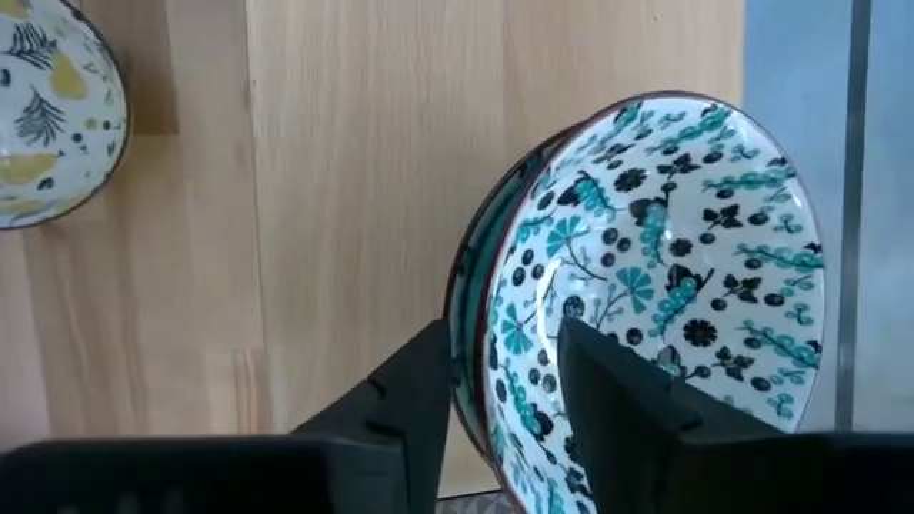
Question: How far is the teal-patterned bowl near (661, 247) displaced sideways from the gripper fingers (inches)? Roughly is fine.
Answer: Something like 2 inches right.

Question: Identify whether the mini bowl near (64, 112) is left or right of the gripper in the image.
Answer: Left, I think.

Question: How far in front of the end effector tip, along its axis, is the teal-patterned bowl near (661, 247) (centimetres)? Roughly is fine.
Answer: Looks like 5 centimetres.

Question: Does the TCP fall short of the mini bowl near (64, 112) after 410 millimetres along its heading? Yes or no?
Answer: no

